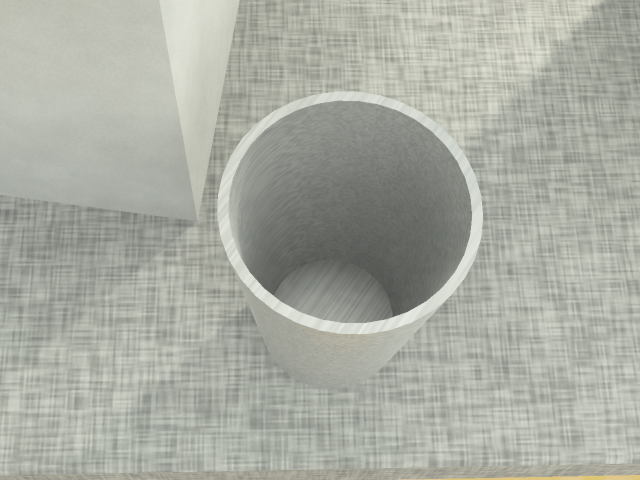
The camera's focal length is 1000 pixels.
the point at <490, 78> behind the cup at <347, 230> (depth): 58 mm
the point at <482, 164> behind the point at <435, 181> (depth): 97 mm
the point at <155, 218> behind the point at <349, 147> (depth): 72 mm
